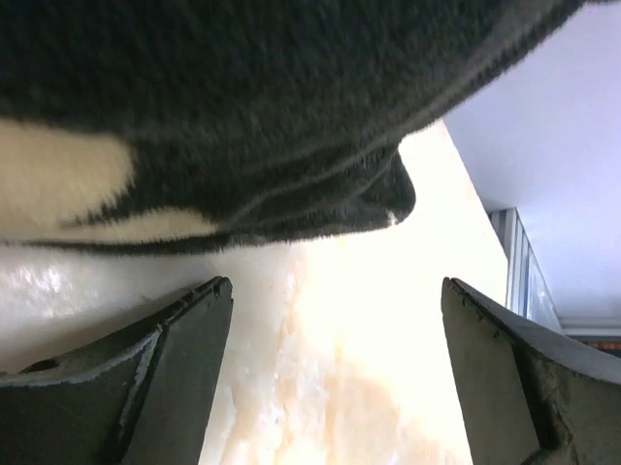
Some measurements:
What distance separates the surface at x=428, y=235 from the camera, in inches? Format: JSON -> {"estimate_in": 11.8}
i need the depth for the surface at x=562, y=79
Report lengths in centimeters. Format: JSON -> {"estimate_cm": 37.6}
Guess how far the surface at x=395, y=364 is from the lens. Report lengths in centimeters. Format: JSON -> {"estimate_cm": 24.1}
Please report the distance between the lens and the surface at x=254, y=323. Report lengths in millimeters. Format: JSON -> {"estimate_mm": 161}
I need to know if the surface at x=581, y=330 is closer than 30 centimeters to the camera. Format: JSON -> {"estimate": false}
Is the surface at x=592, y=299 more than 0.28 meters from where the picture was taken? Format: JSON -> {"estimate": true}
